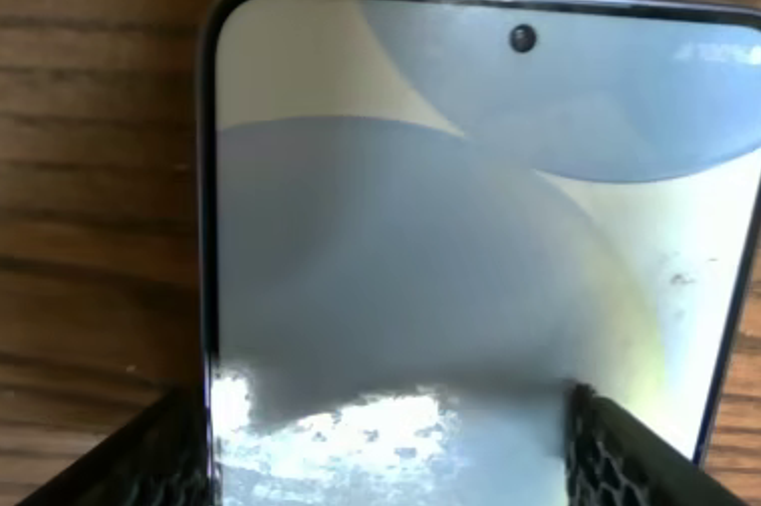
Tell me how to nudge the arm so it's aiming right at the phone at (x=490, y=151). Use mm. 13 to the right / 38 up
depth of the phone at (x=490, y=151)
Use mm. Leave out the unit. 89
